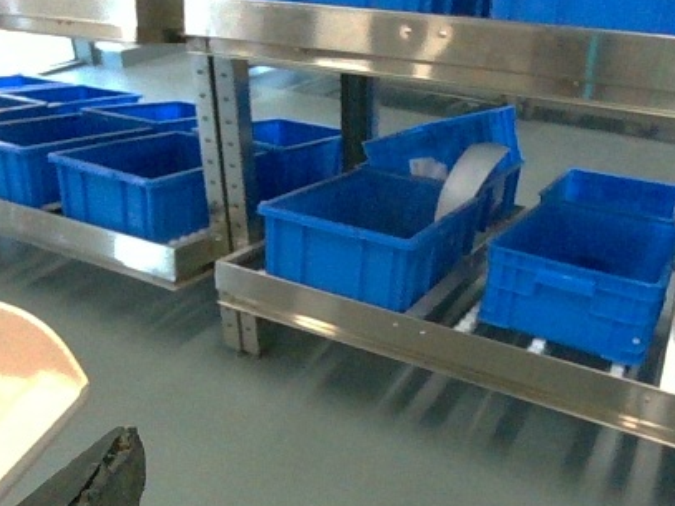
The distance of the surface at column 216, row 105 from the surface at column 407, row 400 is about 0.82m.
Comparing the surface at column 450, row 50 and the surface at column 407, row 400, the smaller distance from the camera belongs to the surface at column 450, row 50.
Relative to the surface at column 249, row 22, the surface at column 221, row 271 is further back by 0.30m.
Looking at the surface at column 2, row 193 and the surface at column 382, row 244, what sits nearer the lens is the surface at column 382, row 244.
